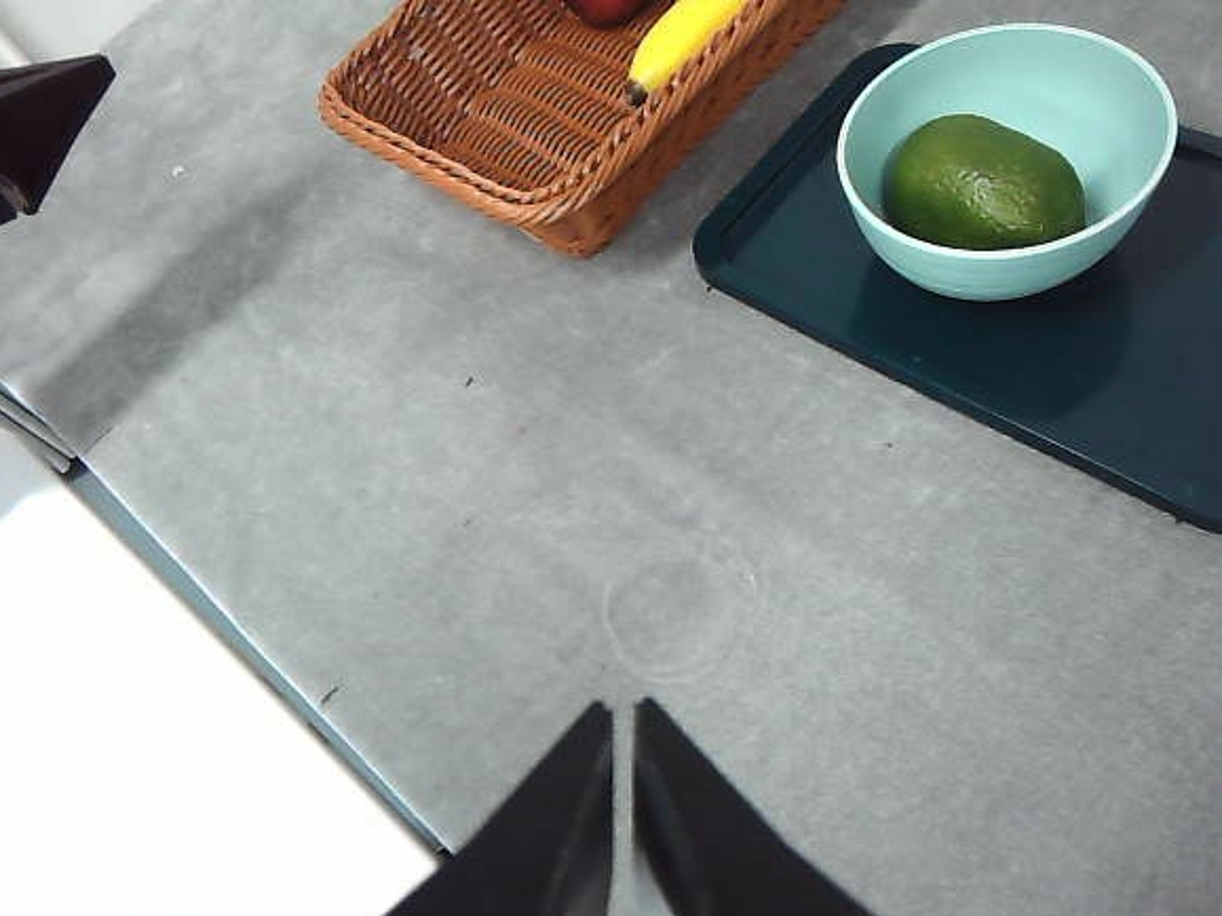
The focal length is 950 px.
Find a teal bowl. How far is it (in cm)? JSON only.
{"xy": [1119, 96], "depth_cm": 36.9}
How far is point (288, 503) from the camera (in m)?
0.46
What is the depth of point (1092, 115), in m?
0.38
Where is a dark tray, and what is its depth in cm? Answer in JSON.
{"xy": [1109, 404], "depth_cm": 36.1}
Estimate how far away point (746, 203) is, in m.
0.46
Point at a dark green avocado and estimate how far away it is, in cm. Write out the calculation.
Location: (982, 184)
Opposite edges: (883, 182), (1079, 182)
Apparent span = 1079 − 883 = 196 px
Physical span ≈ 7.3 cm
Depth = focal length × physical span / apparent span = 950 × 7.3 / 196 = 35.4 cm
